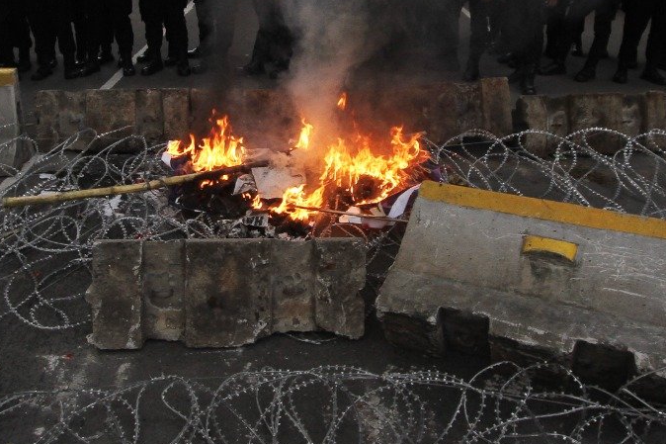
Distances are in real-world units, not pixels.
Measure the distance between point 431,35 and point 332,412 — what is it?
253 inches

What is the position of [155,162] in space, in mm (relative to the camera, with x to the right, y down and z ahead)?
(-1343, -457, 5813)

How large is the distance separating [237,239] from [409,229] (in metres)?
0.92

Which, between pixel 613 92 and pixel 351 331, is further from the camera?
pixel 613 92

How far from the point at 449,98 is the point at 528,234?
8.54 feet

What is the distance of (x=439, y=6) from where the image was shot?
29.1ft

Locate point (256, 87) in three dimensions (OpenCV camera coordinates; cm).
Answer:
(-71, -124, 701)

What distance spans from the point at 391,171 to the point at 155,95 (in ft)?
6.63

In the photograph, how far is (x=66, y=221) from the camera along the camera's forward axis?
203 inches

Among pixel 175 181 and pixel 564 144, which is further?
pixel 564 144

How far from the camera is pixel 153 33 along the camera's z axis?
8429 millimetres

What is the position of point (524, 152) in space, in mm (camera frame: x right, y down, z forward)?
(1552, -591, 6492)

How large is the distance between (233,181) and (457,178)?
5.63 ft

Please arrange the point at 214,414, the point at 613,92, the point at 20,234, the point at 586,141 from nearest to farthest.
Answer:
1. the point at 214,414
2. the point at 20,234
3. the point at 586,141
4. the point at 613,92

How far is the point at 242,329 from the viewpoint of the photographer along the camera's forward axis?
13.8 feet

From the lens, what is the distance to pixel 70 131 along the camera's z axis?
614 cm

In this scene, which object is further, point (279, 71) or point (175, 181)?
point (279, 71)

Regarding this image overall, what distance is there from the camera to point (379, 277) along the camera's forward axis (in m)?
4.84

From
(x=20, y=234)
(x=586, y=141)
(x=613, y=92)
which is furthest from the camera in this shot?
(x=613, y=92)

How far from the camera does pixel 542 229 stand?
161 inches

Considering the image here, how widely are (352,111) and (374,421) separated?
9.58 ft

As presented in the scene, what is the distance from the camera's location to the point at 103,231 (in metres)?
4.78

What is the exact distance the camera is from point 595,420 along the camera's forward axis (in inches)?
149
